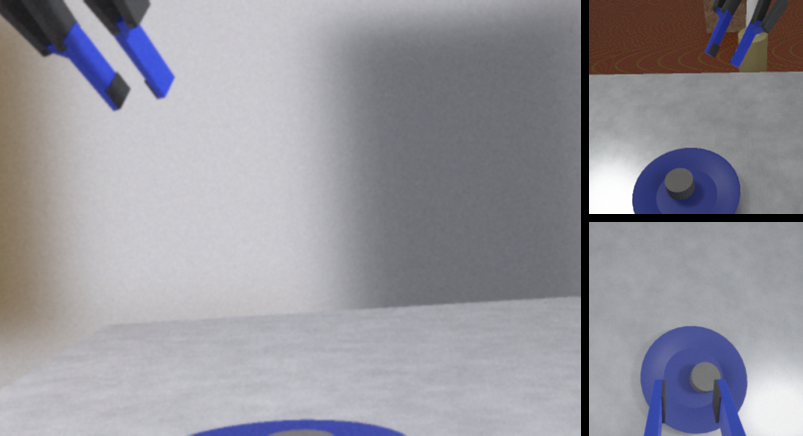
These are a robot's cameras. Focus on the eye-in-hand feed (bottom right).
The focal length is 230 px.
The Euclidean distance from the gripper fingertips to the cap is 280 millimeters.
The left/right displacement of the plate relative to the tool tip is 6 millimeters to the left.
Along the camera's viewing axis, the plate is 466 millimeters out.
